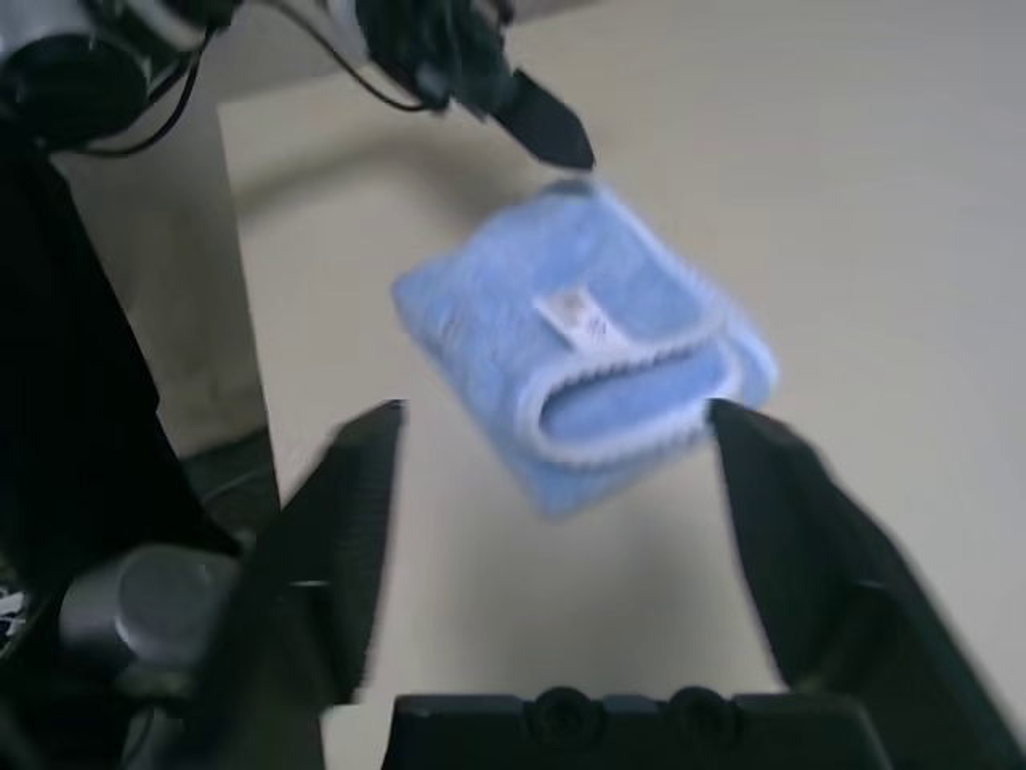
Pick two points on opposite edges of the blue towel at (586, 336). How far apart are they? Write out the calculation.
Actual size ≈ 12.2 cm
Edges: (472, 413), (690, 267)
Size in pixels = √((690 - 472)² + (413 - 267)²) = 262 px
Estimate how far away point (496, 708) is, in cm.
6.9
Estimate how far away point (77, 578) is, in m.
0.391
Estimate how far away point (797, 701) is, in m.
0.069
